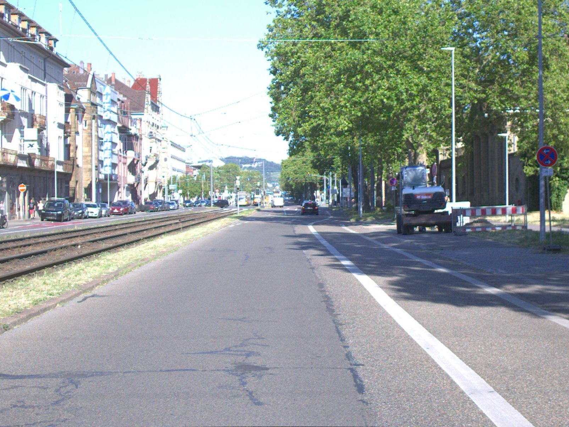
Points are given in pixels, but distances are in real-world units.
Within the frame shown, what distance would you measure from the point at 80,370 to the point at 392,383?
277cm

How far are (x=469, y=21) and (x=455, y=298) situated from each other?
2168 inches

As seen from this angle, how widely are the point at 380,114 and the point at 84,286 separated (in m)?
50.5

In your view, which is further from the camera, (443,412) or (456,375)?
(456,375)

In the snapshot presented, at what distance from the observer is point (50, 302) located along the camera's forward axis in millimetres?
16256

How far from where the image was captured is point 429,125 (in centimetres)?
6352

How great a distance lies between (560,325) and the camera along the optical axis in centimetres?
1539

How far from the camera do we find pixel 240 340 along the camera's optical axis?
1308cm

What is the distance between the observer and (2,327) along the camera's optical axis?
1324cm

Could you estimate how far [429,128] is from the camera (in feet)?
203

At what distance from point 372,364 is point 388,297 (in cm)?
780

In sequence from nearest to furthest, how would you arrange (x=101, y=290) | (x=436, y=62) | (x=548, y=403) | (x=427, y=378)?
(x=548, y=403)
(x=427, y=378)
(x=101, y=290)
(x=436, y=62)

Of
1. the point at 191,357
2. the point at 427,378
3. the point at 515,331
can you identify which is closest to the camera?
the point at 427,378

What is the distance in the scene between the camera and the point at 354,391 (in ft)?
31.2

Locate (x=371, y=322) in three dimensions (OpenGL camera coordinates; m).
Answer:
(1.08, -1.34, -15.18)

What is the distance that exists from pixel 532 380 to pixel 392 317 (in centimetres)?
543

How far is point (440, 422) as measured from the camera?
842 cm

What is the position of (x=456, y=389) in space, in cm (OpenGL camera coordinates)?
(138, -141, -984)

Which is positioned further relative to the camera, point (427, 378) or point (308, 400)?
point (427, 378)

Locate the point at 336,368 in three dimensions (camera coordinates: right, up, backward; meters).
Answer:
(0.47, -1.39, -10.97)

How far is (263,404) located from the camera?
29.6ft

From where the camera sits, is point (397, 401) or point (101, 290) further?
point (101, 290)

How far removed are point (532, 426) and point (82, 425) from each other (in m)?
3.04
